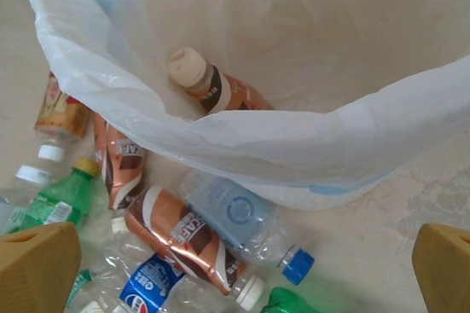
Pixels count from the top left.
Q1. If the white cap located at (186,64) were in the middle of the frame, which direction, left or right, would the camera turn to put the blue cap located at (299,265) there instead?
A1. right

Q2. Sliding a ruler held flat across the picture from its top edge downward, which of the blue cap located at (299,265) or the white cap located at (186,64) does the ruler reach first?
A2. the white cap

